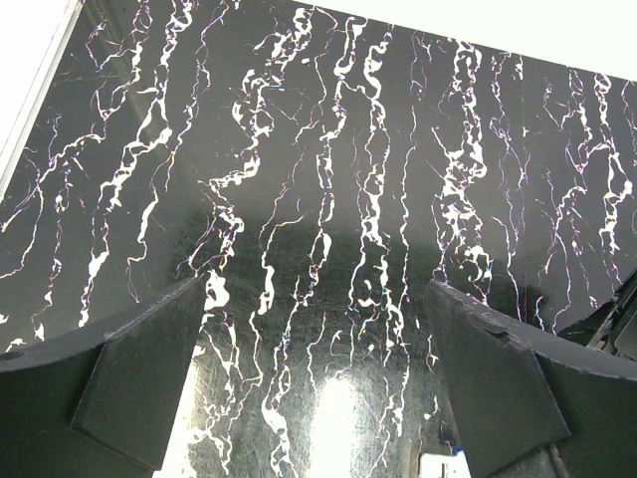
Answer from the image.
[request] How far are the point at (367, 53) and the point at (615, 309) from each other, in centimetres?
[reply] They're about 41.7 centimetres apart.
[request] What depth does the camera see the point at (408, 213) at, in centimetres?
[reply] 46.5 centimetres, roughly.
[request] Find the depth of the point at (615, 309). (in centimetres)
[reply] That's 36.0 centimetres.
[request] Checking: how far is the point at (18, 327) from my camera right now, in centimetres?
[reply] 36.9 centimetres or so.
[request] camera to the point at (158, 204) longer than camera to the point at (479, 117)?
[reply] no
[request] If you measured straight from the point at (158, 204) to the point at (408, 213) with a ruler, what would you get, in centimetres?
[reply] Around 28.6 centimetres.
